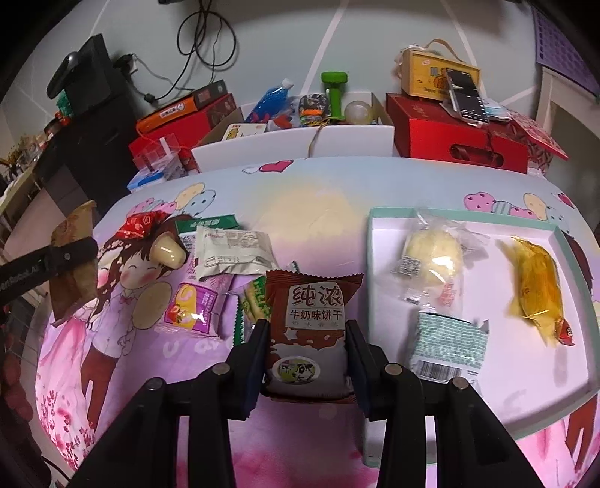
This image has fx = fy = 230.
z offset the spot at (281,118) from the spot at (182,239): 255 millimeters
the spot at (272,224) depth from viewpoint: 278 millimeters
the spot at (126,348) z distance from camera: 200 millimeters
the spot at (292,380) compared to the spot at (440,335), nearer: the spot at (292,380)
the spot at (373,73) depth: 460 millimeters
